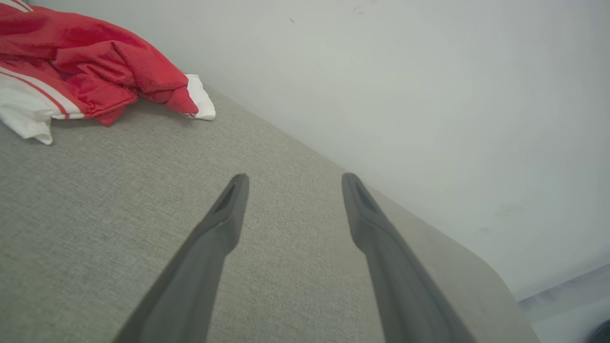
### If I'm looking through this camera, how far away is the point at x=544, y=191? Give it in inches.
Roughly 26.2in

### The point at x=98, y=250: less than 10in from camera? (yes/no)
Yes

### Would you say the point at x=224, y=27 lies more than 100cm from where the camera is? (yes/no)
No

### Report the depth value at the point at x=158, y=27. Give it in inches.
Roughly 21.6in

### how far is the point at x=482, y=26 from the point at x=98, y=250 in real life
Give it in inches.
Roughly 28.3in

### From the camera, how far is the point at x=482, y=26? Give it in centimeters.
Roughly 48.0cm

